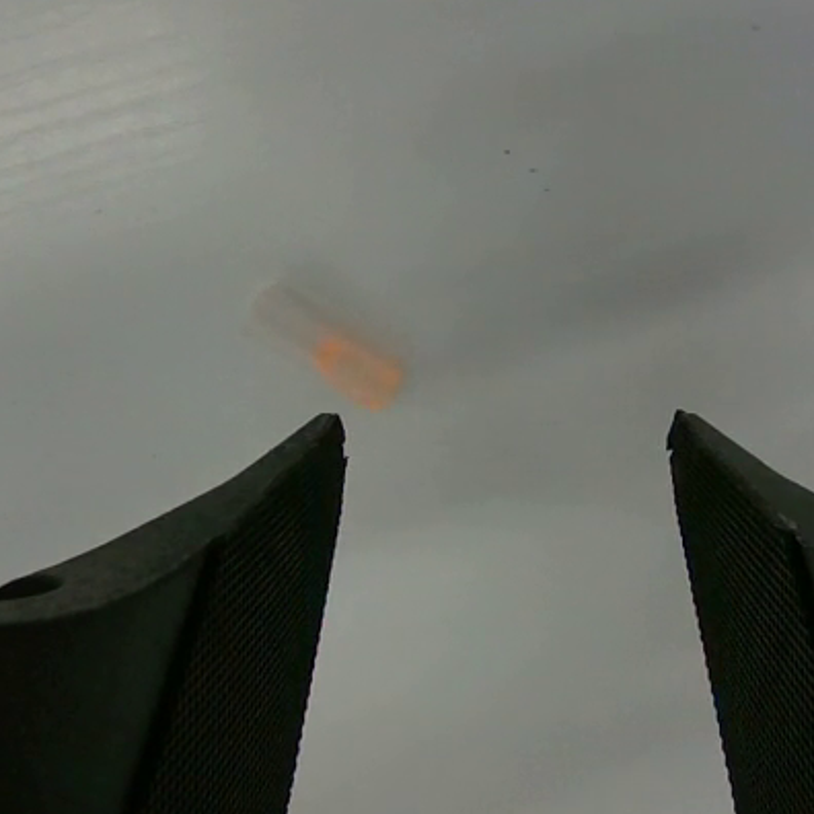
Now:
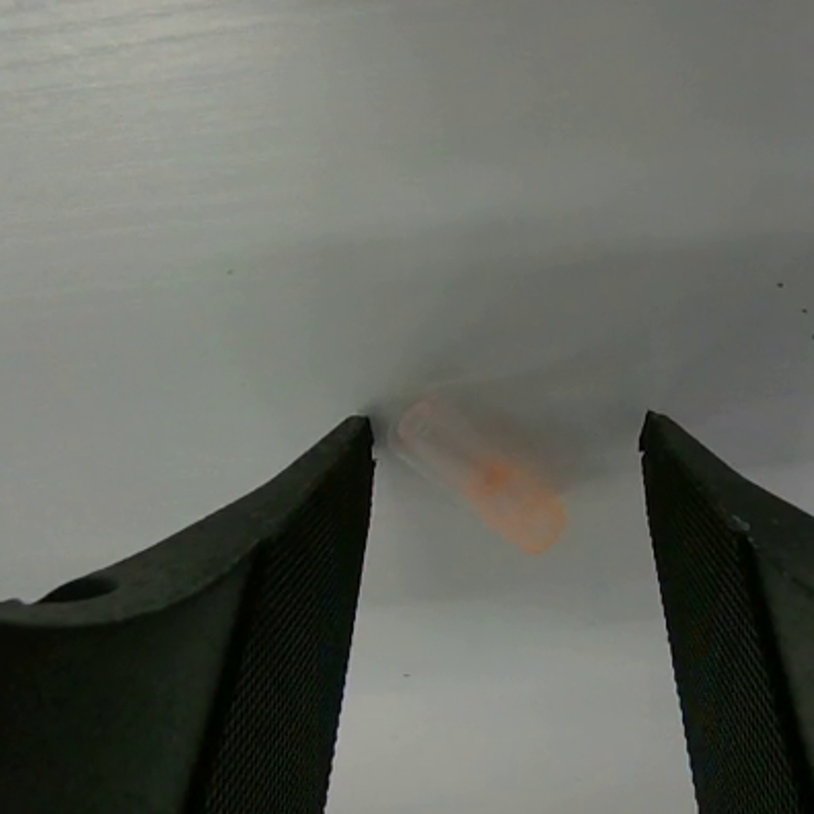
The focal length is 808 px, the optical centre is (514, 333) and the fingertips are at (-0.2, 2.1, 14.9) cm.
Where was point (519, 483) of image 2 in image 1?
[357, 353]
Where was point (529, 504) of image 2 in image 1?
[371, 371]
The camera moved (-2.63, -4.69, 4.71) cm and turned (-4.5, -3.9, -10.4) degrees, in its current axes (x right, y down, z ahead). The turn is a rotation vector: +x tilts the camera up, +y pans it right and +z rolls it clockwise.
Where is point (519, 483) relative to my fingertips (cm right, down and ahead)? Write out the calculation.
Match in image 1: (357, 353)
Lens distortion: small
Corrected for the turn = (357, 353) rotated by (4.5, 3.9, 10.4) degrees = (418, 266)
Shift in y = 266 - 483 = -217 px
Pixels from centre = 266 - 333 = -67 px
Depth = (focal length · move down - pixels from centre · move ahead) / shift = (808 · (-4.69) - (-67) · 4.71) / (-217) = (-3789.52 - (-315.57)) / (-217) = -3473.95 / (-217) = 16.0 cm
Right of the camera = (x - centre x) · depth / focal length = (519 - 514) · 16.0 / 808 = 0.1 cm
Down from the camera = (y - centre y) · depth / focal length = (483 - 333) · 16.0 / 808 = 3.0 cm
Offset = (right, down, depth) - fingertips = (0.1, 3.0, 16.0) - (-0.2, 2.1, 14.9) = (0.3, 0.9, 1.1) cm
Is that point where the fingertips would close? maybe
